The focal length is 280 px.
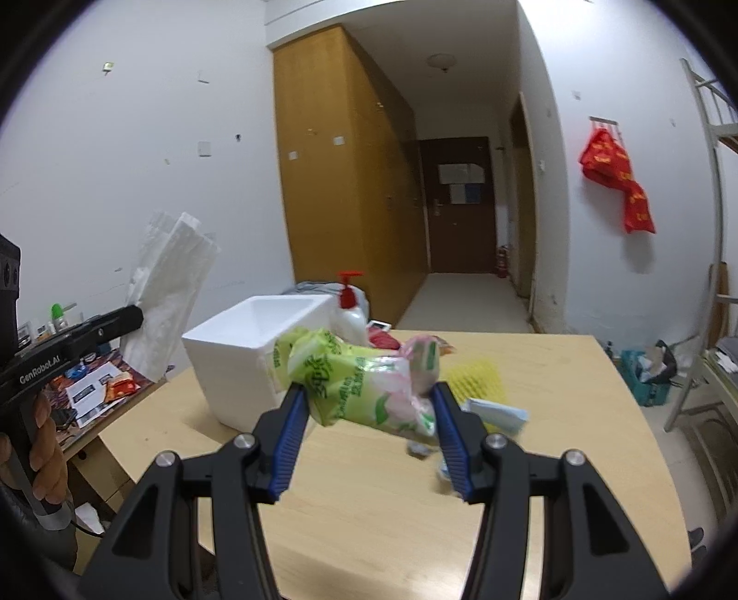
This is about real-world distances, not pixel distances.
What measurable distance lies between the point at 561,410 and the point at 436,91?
3.780m

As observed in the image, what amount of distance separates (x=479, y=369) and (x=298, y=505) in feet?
0.936

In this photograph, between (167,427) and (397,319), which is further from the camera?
(397,319)

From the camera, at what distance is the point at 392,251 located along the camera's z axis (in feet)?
7.939

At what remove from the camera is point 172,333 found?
6.81 inches

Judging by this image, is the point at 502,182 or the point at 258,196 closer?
the point at 258,196

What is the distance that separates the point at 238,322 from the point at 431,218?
3.965 metres

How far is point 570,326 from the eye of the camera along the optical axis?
140.5 centimetres

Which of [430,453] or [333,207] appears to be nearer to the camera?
[430,453]

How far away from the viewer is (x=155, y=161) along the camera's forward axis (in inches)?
35.14

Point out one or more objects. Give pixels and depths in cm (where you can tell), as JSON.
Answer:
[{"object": "white foam box", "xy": [249, 342]}, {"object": "light wooden table", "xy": [577, 379], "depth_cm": 38.9}, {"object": "pale blue packet", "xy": [496, 411], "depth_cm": 29.3}]

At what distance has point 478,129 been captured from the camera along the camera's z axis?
10.513ft

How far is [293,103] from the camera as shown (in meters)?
1.553

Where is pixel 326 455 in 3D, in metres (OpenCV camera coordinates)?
(-0.057, 0.183, 0.333)

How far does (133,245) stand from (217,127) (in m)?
0.857

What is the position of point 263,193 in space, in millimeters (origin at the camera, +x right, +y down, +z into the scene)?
(-708, -800, 1661)

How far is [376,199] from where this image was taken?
6.536 ft

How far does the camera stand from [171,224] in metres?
0.166
